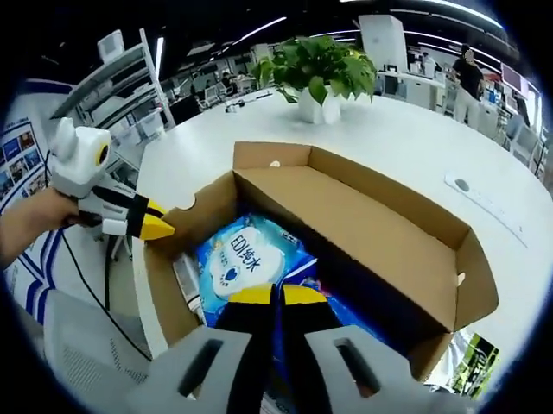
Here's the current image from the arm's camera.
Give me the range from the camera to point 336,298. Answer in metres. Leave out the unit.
0.139
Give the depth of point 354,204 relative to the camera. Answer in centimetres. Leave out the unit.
20.5
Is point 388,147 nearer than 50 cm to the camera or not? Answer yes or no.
yes
